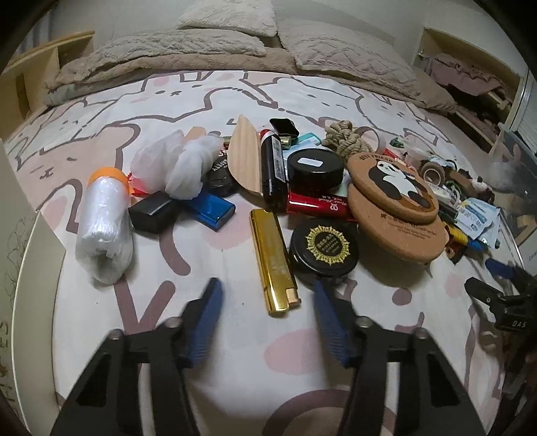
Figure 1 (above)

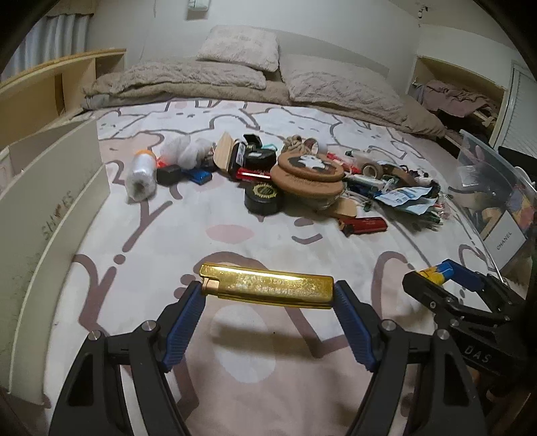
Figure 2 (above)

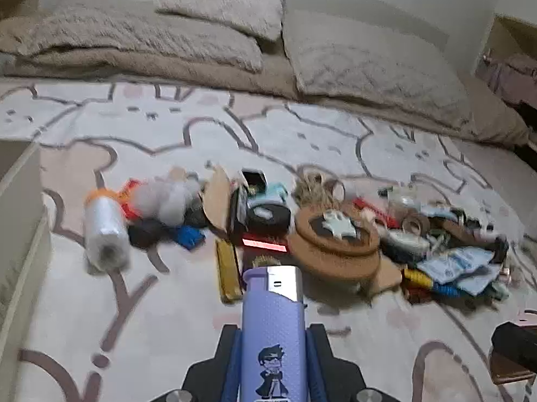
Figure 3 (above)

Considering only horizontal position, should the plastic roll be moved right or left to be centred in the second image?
right
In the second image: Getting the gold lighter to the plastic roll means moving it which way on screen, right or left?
left
